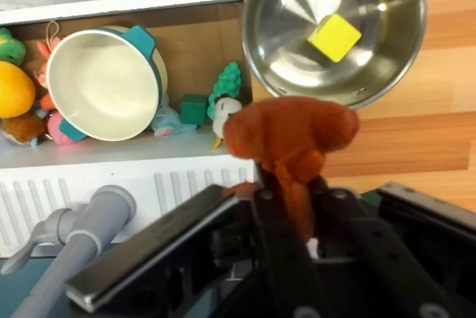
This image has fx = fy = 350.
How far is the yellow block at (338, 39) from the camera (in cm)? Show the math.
Actual size ≈ 3.7 cm
Endpoints: (318, 23), (350, 50)
Size in pixels = √((350 − 318)² + (50 − 23)²) = 42 px
Depth = focal length × actual size / size in pixels = 350 × 3.7 / 42 = 30.8 cm
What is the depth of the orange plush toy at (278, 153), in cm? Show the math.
Actual size ≈ 4.5 cm
Endpoints: (222, 129), (321, 172)
Size in pixels = √((321 − 222)² + (172 − 129)²) = 108 px
Depth = focal length × actual size / size in pixels = 350 × 4.5 / 108 = 14.6 cm
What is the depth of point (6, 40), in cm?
39.2
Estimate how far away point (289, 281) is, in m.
0.077
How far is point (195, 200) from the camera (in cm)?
12.1
